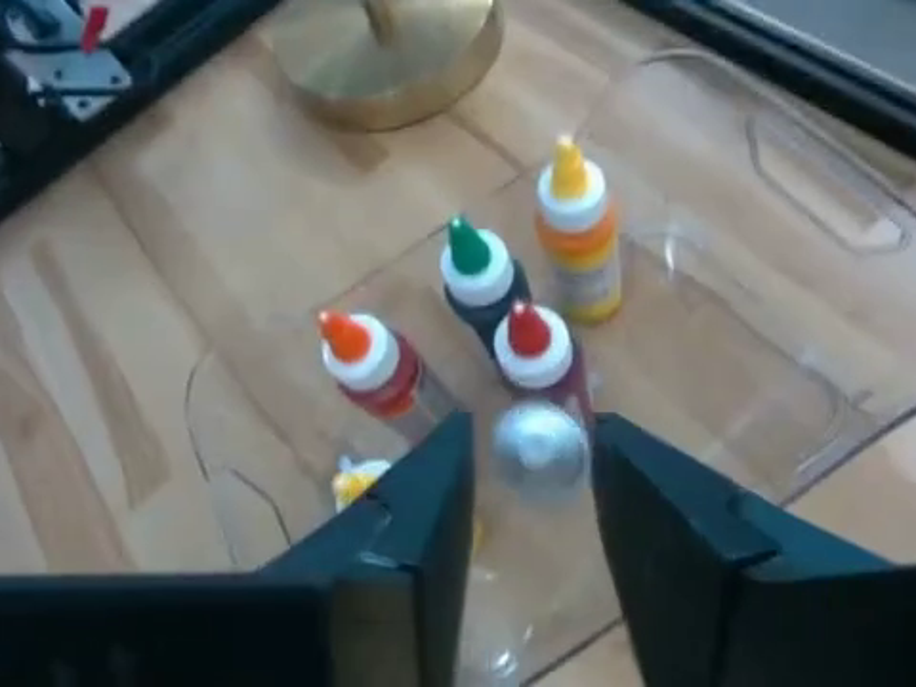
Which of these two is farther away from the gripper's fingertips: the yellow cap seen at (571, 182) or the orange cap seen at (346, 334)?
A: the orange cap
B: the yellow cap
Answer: B: the yellow cap
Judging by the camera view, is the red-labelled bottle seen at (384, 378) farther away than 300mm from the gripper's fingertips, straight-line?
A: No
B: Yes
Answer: A: No
